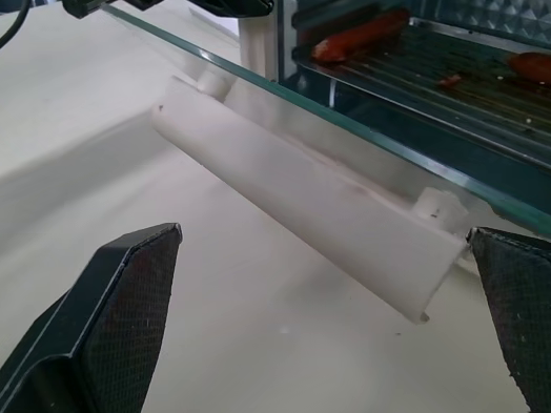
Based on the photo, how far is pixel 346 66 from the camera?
0.325 meters

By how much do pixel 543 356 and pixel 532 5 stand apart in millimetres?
362

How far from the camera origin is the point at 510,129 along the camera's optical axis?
250 mm

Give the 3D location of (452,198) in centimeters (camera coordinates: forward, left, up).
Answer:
(11.3, -4.8, 0.2)

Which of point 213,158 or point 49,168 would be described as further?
point 49,168

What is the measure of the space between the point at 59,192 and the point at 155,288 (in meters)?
0.283

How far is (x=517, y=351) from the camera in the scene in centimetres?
8.1

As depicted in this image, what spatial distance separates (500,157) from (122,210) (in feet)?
0.837

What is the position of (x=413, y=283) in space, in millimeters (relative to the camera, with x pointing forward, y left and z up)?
(109, -36, -20)

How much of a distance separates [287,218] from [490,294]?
69 mm

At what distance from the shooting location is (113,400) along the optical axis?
0.207 feet

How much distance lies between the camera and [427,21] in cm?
38.9

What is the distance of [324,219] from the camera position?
5.00 inches

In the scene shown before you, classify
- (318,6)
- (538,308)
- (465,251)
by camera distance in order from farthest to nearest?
(318,6)
(465,251)
(538,308)

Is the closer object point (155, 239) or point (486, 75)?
point (155, 239)

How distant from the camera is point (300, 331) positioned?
22.4 cm

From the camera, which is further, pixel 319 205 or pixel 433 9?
pixel 433 9

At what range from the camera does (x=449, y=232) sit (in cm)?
10.7

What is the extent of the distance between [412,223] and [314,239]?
0.033 m

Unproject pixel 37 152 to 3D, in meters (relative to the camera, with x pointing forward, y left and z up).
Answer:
(0.364, 0.213, 0.048)

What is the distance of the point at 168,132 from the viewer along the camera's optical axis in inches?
7.44

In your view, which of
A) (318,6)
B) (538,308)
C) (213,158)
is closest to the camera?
(538,308)

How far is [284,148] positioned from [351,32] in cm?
23.7
